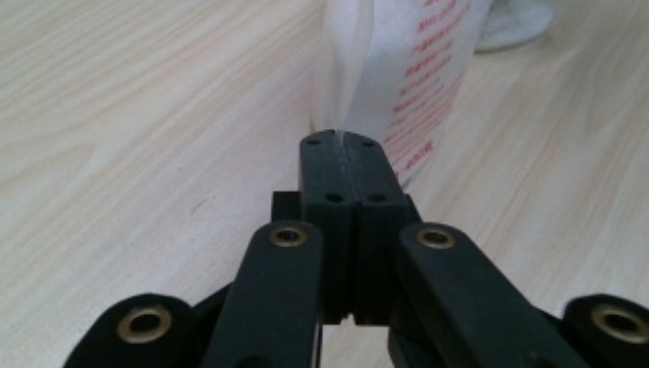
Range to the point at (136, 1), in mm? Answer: 254
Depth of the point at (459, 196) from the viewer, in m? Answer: 0.196
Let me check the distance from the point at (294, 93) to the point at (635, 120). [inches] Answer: 6.9
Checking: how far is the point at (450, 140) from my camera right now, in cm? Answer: 21.3
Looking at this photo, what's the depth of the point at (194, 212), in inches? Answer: 7.1
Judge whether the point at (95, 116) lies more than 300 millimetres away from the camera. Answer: no
